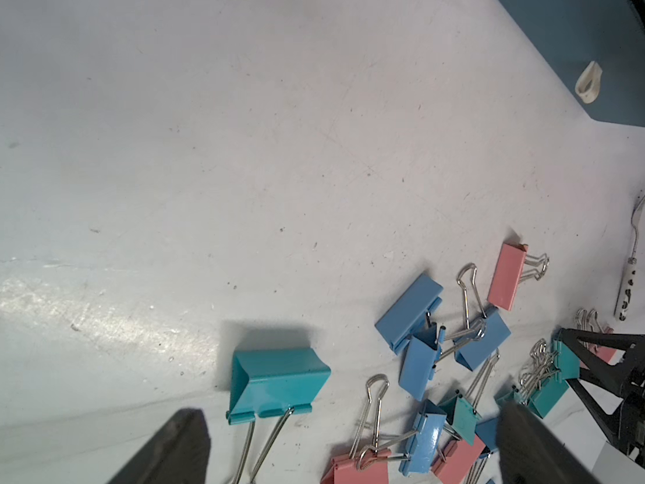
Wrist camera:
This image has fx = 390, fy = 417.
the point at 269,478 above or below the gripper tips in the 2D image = below
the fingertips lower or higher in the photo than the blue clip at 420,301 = lower
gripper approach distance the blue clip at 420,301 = 0.151 meters
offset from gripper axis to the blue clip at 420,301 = right: 0.056 meters, then down: 0.094 meters
